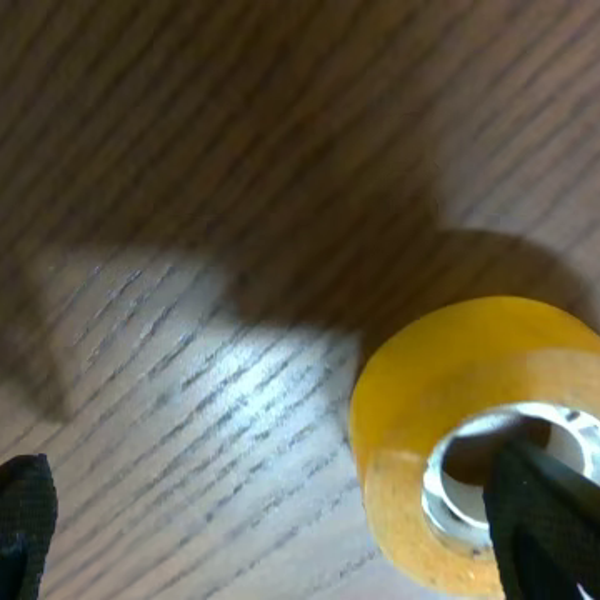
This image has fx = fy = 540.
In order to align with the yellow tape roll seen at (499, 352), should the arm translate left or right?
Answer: right
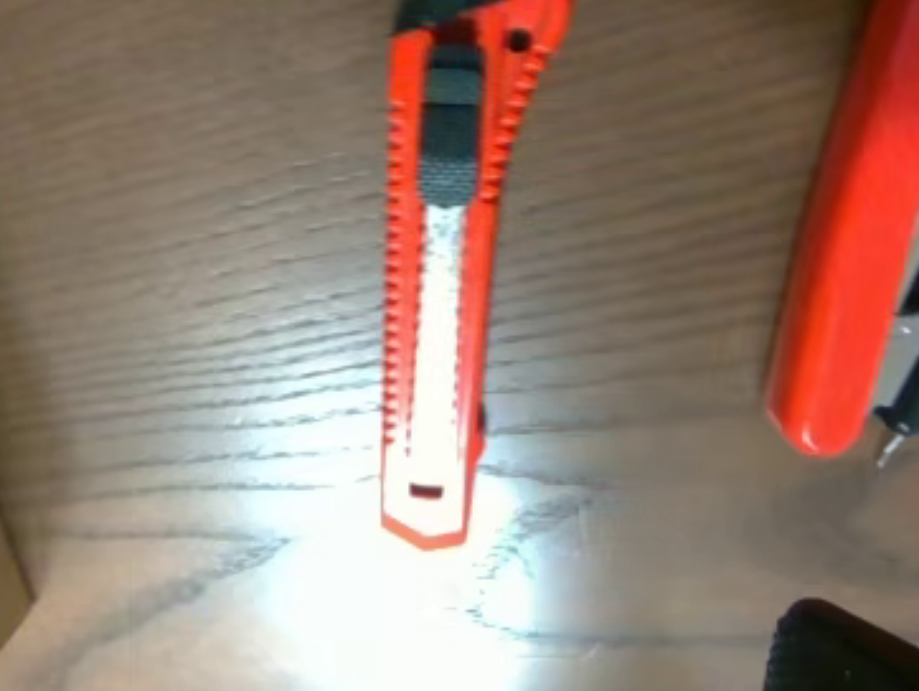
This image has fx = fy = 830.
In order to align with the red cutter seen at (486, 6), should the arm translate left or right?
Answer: right
